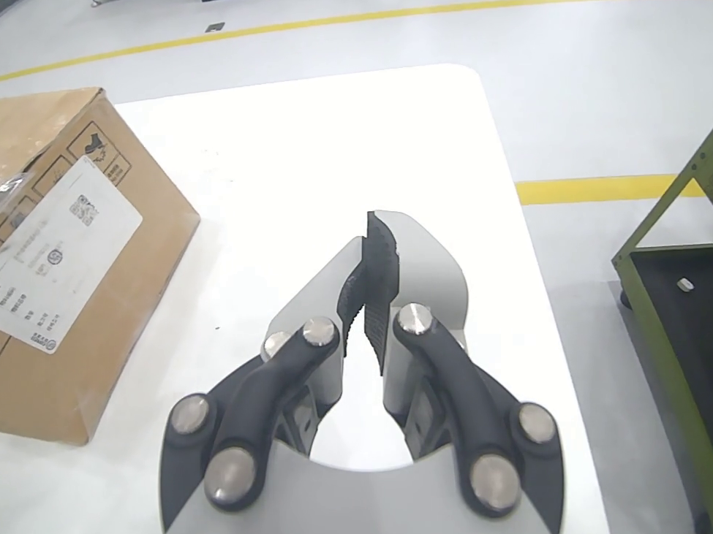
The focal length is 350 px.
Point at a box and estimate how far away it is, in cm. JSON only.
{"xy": [26, 232], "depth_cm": 22.7}
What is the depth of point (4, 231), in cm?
21.4
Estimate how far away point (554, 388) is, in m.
0.246
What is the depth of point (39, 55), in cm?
239.6
